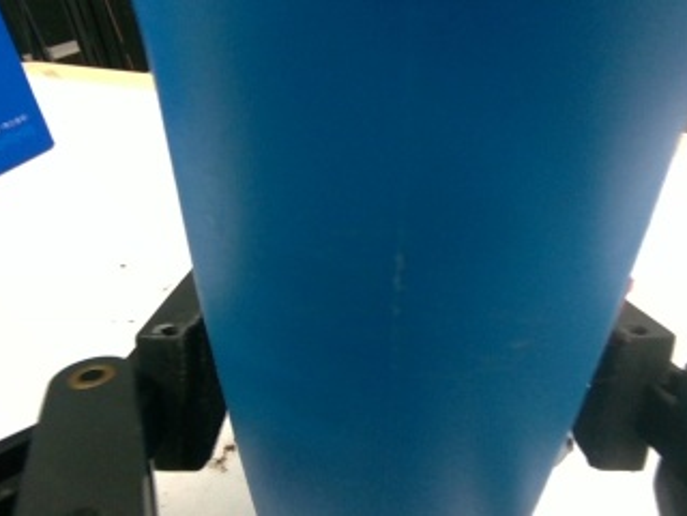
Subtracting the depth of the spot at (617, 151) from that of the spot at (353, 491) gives 0.023m.
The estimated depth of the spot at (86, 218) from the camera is 0.267m.
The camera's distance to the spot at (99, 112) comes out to 0.393m.
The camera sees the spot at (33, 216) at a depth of 0.270m.
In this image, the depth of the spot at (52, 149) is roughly 0.340m.
